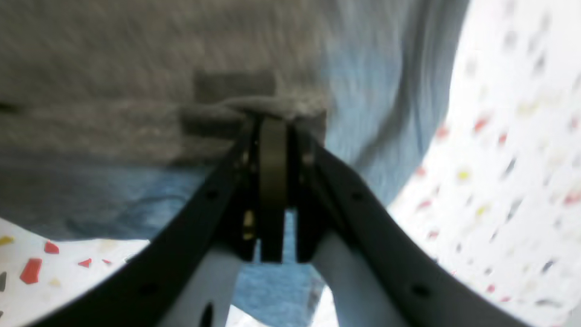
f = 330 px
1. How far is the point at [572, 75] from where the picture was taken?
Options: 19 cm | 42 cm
19 cm
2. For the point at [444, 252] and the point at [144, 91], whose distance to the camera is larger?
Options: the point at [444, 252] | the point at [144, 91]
the point at [444, 252]
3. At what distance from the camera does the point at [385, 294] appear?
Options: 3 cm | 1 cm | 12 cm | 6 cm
6 cm
